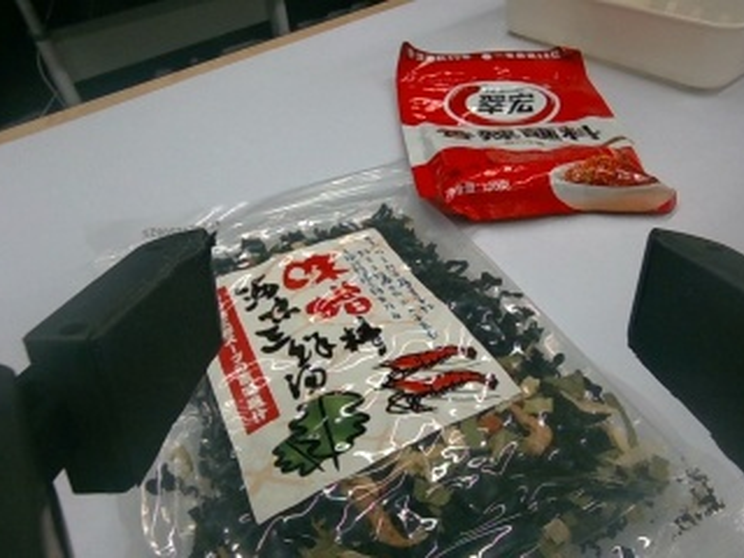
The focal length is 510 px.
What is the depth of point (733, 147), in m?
0.338
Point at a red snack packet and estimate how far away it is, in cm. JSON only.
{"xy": [521, 152], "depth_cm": 31.9}
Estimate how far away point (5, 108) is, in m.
1.548
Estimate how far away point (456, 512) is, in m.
0.154
